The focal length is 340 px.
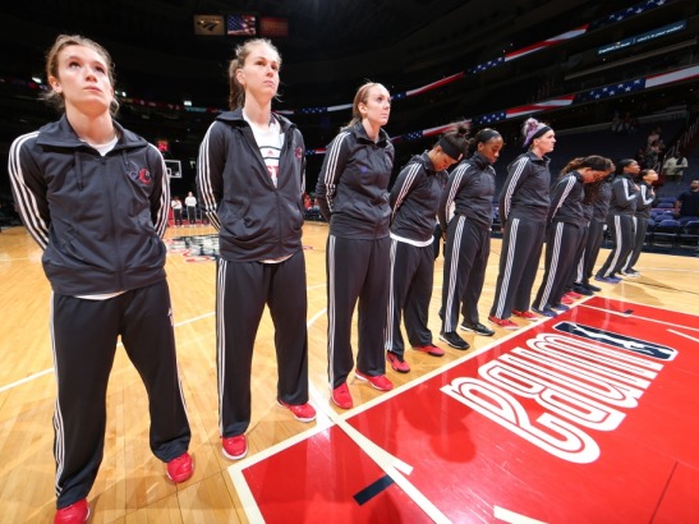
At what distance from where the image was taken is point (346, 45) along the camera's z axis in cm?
2211

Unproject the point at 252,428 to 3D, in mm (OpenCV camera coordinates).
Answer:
(-584, 997, 1978)

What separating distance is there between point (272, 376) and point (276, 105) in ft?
86.1

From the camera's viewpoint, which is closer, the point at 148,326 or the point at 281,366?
the point at 148,326

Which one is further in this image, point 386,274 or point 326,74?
point 326,74

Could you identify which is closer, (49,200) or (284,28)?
(49,200)

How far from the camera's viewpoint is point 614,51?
14663 millimetres

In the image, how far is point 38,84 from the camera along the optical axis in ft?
56.6

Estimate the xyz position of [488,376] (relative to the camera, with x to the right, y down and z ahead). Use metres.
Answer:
(1.05, 0.87, 2.61)

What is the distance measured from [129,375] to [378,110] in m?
2.70

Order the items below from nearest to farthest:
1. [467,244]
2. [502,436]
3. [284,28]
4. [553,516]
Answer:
[553,516] → [502,436] → [467,244] → [284,28]

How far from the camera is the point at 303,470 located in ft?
5.43

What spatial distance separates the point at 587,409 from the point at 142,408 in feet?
9.55

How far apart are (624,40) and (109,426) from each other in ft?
66.6

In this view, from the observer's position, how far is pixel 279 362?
199 centimetres

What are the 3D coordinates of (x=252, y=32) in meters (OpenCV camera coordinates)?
(-4.64, -10.89, 15.71)

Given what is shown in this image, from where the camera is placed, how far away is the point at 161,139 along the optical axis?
23.2m

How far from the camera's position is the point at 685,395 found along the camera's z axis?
8.02 feet

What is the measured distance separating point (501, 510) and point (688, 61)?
695 inches

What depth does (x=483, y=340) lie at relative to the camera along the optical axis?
3.32 meters

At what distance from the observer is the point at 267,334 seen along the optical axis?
11.3ft

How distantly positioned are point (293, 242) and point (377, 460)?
3.97 ft

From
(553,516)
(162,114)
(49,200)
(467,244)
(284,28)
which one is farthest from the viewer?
(162,114)
